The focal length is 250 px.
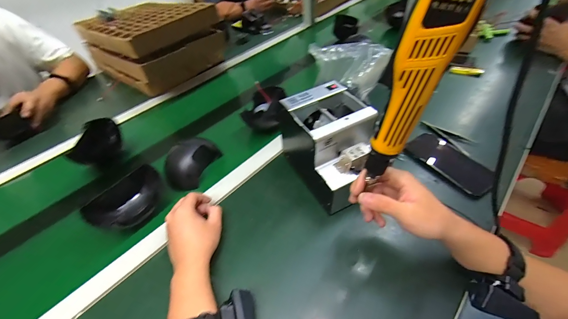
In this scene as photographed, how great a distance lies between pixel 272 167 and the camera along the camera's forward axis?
53.9 cm

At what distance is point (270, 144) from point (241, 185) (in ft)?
0.390

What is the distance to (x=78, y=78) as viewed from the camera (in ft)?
2.971

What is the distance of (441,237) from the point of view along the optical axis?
1.017 ft

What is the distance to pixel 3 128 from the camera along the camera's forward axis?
692 mm

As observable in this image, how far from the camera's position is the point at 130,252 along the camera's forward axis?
41.0 cm

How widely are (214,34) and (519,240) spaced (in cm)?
147.6

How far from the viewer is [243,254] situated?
16.02 inches

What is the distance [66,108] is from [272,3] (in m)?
0.945

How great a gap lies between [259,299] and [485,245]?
30.4 cm

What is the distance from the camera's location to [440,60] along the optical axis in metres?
0.199

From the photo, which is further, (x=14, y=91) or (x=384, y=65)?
(x=14, y=91)

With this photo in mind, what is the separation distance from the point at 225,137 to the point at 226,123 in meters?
0.037

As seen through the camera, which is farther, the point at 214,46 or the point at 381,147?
the point at 214,46

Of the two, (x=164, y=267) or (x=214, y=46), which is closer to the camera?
(x=164, y=267)

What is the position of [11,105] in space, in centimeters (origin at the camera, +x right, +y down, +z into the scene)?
(-78.0, -15.3, 72.1)

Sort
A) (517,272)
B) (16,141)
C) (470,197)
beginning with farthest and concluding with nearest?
(16,141) > (470,197) > (517,272)

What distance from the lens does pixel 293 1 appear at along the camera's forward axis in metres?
1.258

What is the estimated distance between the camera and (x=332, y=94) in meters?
0.458

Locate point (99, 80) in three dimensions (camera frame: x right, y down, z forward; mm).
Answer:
(-742, -317, 1017)

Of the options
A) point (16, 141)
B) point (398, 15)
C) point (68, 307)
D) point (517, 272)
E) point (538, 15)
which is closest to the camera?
point (517, 272)

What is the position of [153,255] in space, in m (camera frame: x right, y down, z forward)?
(-0.210, 0.155, 0.408)

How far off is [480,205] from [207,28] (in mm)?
894
